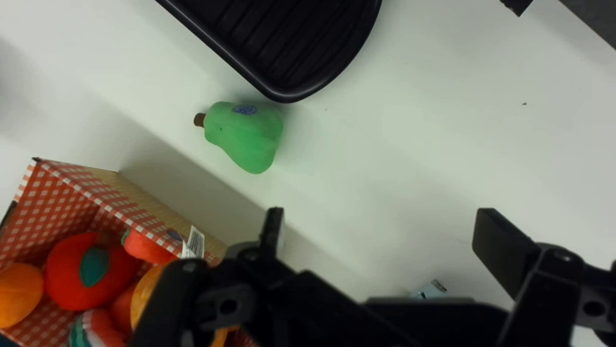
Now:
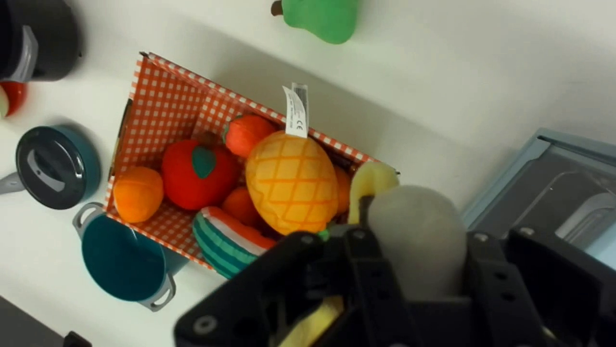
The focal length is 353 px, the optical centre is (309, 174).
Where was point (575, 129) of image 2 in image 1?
[456, 281]
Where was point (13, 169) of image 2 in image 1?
out of view
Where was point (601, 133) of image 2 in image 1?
[476, 289]
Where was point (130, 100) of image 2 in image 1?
[14, 202]
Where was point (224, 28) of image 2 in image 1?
[144, 121]
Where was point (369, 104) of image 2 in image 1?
hidden
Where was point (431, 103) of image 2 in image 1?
[337, 235]
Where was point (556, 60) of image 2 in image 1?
[447, 220]
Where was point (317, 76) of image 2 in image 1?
[233, 188]
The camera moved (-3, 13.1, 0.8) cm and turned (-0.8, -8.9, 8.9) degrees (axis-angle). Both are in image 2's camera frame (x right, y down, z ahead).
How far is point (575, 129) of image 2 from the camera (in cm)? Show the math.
In image 1: (456, 281)
Lens distortion: small
Without the rotation = (456, 281) rotated by (0.8, 8.9, -8.9) degrees = (541, 254)
Shift in y = 254 - 129 = 125 px
Pixels from centre = 254 - 174 = 80 px
Depth = (focal length · move down - pixels from centre · move ahead) / shift = (353 · 13.1 - 80 · 0.8) / 125 = (4624.3 - 64) / 125 = 4560.3 / 125 = 36.5 cm
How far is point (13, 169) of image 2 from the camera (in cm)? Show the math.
In image 1: out of view, so can't triangulate
Depth ≈ 52.7 cm
